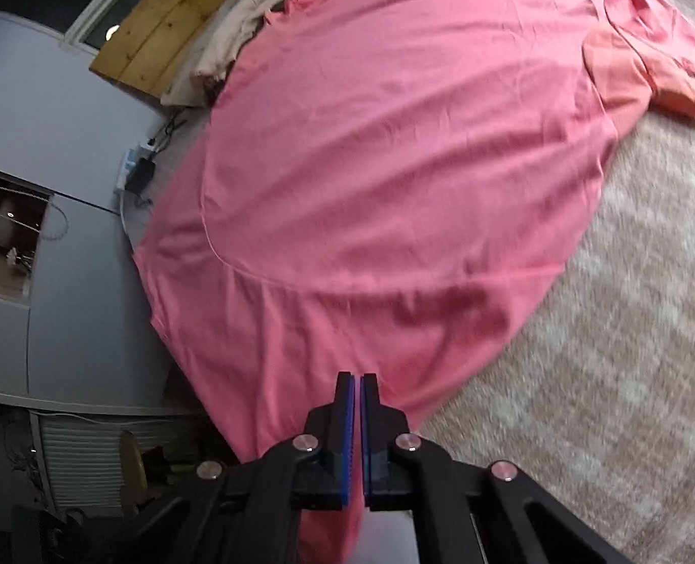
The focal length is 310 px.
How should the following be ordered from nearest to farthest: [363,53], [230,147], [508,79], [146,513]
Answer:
[146,513]
[508,79]
[363,53]
[230,147]

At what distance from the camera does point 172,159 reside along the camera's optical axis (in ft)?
1.343

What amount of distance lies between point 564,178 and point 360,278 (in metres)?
0.113

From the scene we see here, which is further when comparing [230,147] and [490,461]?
[230,147]

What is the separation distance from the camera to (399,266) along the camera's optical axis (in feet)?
0.486

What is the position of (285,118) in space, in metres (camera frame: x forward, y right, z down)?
(0.236, -0.053, -0.139)

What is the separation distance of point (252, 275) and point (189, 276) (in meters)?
0.102

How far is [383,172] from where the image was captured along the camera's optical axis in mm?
165

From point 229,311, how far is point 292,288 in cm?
6.5

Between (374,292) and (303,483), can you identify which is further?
(374,292)

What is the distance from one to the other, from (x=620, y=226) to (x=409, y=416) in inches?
4.98

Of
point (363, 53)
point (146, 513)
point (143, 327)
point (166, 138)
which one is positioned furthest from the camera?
point (143, 327)

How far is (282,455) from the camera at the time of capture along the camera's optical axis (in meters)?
0.069

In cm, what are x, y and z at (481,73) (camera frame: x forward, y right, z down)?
(14.4, 7.9, -12.7)

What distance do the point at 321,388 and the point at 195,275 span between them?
0.171 meters

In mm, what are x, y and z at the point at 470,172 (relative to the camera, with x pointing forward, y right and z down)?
(138, 60, -54)

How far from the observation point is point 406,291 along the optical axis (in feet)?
0.461

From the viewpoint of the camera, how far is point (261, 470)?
6.4 cm

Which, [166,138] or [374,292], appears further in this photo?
[166,138]

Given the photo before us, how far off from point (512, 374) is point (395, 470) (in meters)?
0.068

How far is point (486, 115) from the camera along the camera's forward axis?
13.9 centimetres

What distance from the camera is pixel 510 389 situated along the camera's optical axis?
0.351 ft

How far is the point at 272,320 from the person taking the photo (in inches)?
7.15
